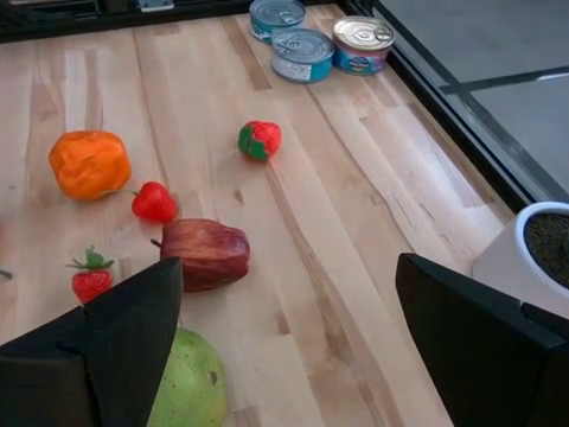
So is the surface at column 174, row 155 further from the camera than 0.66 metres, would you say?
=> no
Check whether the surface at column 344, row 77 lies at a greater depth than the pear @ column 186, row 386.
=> yes
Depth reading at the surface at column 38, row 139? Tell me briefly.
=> 0.432 metres, roughly.
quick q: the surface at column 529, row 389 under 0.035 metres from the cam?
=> no
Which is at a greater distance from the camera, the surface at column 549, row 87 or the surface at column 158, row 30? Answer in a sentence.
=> The farther one is the surface at column 549, row 87.
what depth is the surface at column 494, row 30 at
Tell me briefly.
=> 2.426 metres.
